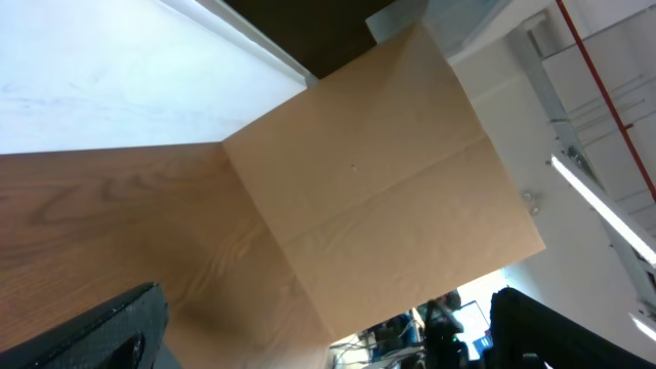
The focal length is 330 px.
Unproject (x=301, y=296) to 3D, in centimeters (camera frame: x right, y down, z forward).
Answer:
(-9.8, 38.0, 113.4)

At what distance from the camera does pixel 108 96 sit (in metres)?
0.487

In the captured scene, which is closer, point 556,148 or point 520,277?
point 556,148

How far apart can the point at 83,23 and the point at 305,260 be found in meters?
0.945

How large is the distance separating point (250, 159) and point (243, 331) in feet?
1.843

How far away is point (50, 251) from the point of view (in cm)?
47.6

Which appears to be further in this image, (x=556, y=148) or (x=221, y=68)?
(x=556, y=148)

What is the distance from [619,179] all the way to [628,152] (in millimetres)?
234

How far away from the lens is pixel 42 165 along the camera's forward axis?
20.73 inches

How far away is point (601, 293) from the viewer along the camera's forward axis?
11.194ft

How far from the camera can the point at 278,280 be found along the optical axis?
103.8 cm

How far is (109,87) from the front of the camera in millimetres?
468

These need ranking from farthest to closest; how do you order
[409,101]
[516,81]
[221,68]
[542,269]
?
[542,269]
[516,81]
[409,101]
[221,68]

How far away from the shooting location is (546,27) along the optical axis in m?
2.783

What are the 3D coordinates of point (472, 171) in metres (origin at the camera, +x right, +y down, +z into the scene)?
(0.438, -0.042, 1.031)

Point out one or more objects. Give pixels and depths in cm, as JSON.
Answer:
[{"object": "wooden table", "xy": [92, 226], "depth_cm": 55.6}, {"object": "white board", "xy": [113, 71], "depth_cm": 43.8}, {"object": "tan cardboard sheet", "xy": [390, 195], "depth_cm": 108.1}]

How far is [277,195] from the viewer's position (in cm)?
113.6

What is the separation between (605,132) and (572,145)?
0.299 meters
